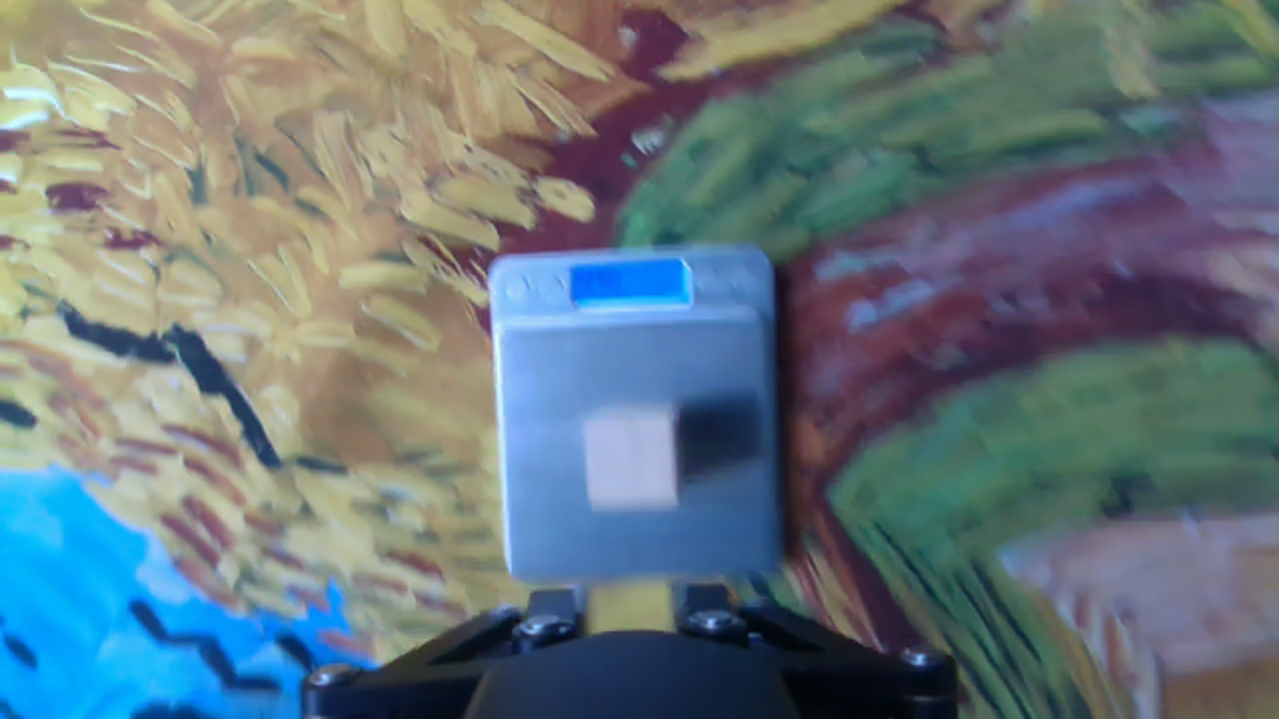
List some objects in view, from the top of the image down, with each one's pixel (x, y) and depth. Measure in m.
silver digital scale: [638, 420]; 0.331 m
wooden block: [630, 452]; 0.330 m

